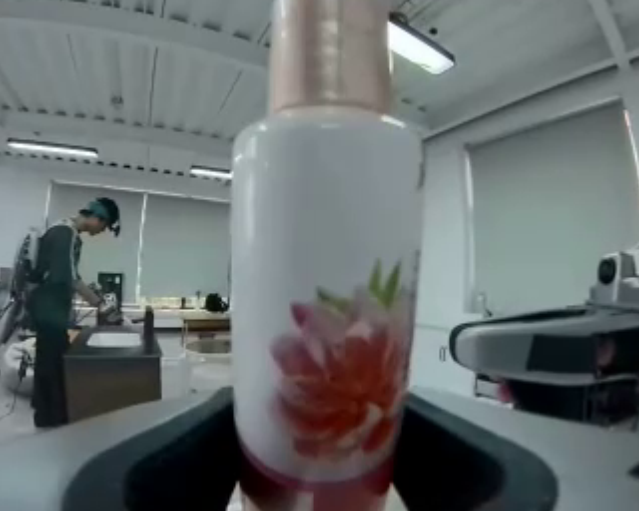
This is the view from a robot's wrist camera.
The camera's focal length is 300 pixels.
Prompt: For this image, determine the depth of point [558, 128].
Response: 221.5 centimeters.

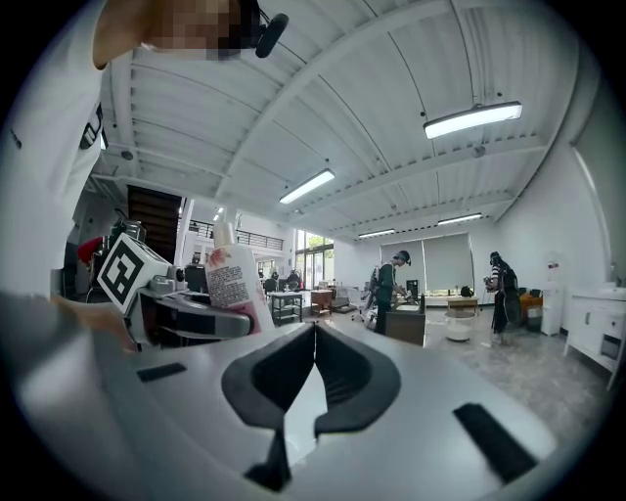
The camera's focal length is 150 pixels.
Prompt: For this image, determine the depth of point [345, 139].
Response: 165.1 centimeters.

